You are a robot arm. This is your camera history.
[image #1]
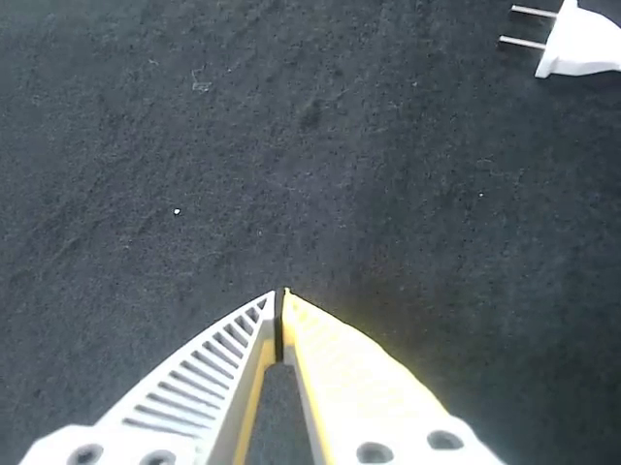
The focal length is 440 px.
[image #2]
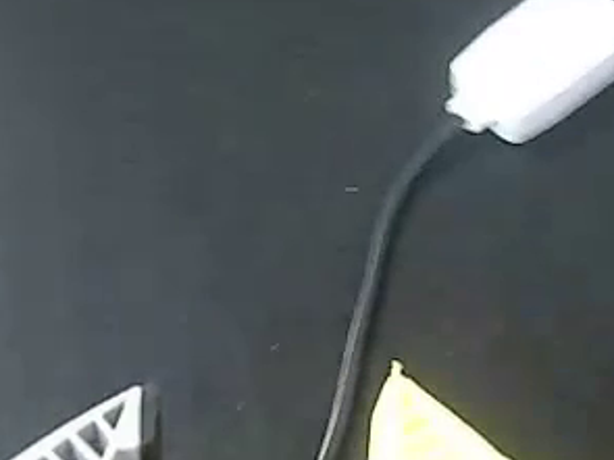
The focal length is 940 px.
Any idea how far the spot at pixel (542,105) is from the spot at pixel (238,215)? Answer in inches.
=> 3.6
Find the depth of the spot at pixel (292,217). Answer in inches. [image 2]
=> 11.2
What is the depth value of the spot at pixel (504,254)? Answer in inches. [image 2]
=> 10.7
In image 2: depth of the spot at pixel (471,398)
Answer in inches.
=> 9.9
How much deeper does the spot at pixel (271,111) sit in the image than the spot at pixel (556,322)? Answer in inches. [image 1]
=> 1.5
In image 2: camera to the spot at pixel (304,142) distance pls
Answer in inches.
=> 11.7
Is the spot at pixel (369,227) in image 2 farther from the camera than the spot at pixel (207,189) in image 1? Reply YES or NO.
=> YES
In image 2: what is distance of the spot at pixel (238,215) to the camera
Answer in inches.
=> 11.3
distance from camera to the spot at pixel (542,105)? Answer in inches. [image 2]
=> 11.1
